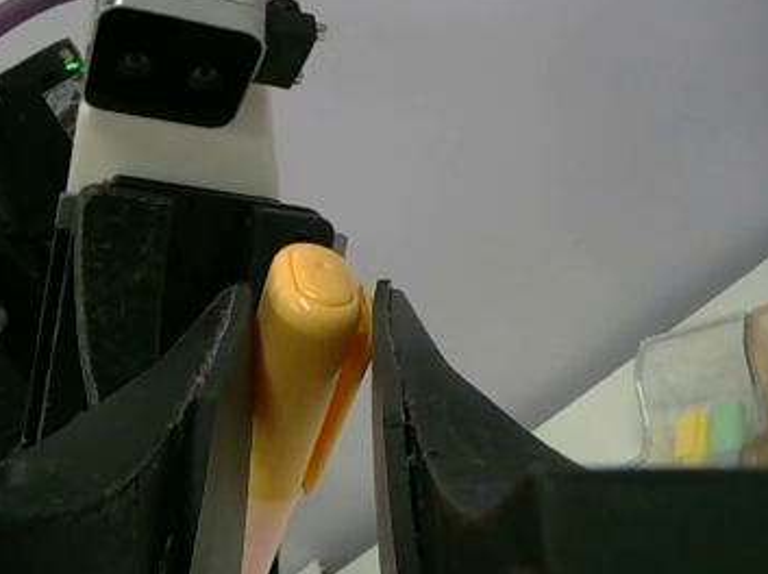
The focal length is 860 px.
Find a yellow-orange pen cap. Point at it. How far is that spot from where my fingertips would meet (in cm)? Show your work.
Where the fingertips would meet: at (315, 313), depth ≈ 14.9 cm
Yellow-orange pen cap: at (310, 303), depth ≈ 14.0 cm
Ahead = object depth - fingertip depth = 14.0 - 14.9 = -0.9 cm
Right of the fingertips ≈ -0.1 cm
Down from the fingertips ≈ -0.3 cm
Total distance = √(ahead² + right² + down²) = √((-0.9)² + (-0.1)² + (-0.3)²) = 1.0 cm
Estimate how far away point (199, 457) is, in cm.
8.7
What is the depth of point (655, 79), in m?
0.70
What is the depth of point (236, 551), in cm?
11.5
